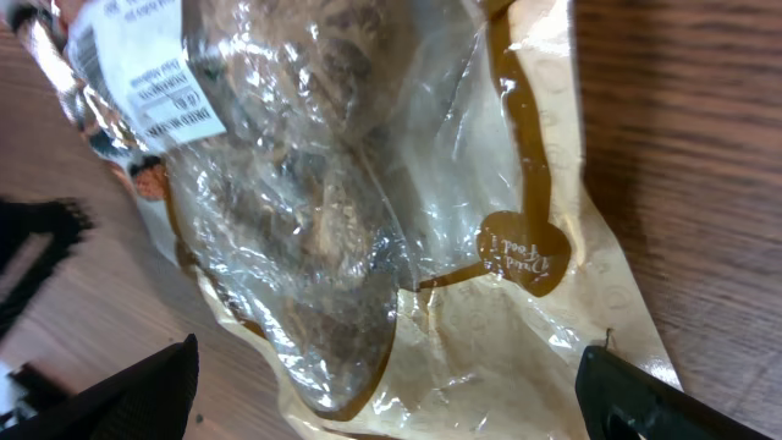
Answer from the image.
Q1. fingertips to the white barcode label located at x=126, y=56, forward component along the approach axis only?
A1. 3 cm

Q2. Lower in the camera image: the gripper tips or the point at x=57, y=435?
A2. the point at x=57, y=435

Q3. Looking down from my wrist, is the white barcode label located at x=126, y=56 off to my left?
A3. yes

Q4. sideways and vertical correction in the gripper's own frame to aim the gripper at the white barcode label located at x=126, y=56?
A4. left by 6 cm and up by 7 cm

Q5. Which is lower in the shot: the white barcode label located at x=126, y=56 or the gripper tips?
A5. the gripper tips

